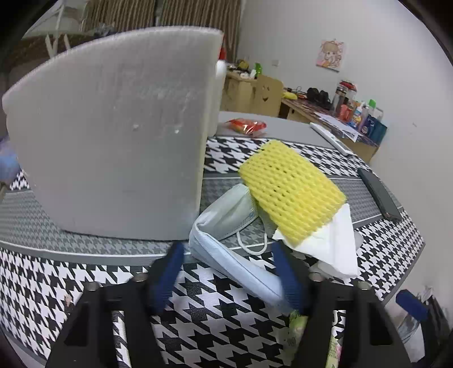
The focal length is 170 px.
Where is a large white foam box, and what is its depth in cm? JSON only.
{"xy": [107, 128], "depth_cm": 7.1}
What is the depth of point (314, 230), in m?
0.141
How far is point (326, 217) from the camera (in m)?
0.139
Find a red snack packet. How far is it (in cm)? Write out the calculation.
Location: (247, 127)
Edges: (229, 123), (262, 129)
Size in pixels = sqrt((262 - 229)^2 + (129 - 123)^2) = 34 px
True size ≈ 7.0 cm
Depth = focal length * true size / size in pixels = 170 * 7.0 / 34 = 35.0 cm
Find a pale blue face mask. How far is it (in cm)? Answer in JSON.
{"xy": [235, 210], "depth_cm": 16.4}
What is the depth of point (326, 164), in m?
0.331
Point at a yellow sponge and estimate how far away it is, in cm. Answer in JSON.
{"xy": [299, 198], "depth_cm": 15.4}
